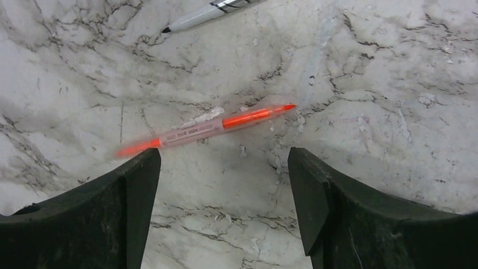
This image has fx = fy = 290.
jaw tip to the translucent orange-red pen at (206,126) distance:
4.8 centimeters
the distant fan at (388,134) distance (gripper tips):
no distant fan in this image
